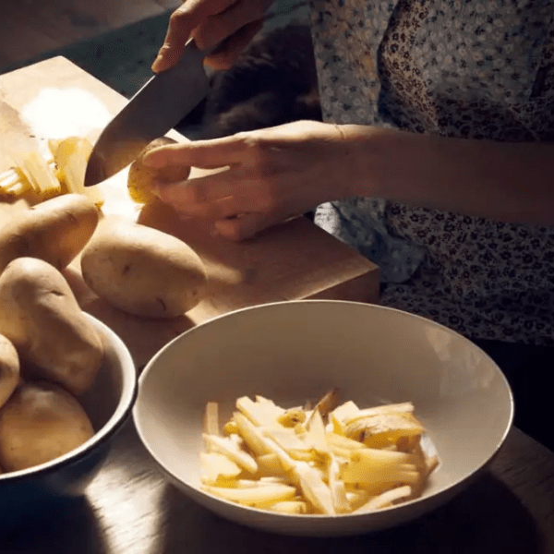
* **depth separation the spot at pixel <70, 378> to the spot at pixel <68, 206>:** 0.22 m.
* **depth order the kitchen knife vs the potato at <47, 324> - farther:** The kitchen knife.
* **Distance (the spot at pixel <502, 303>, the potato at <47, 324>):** 0.59 m.
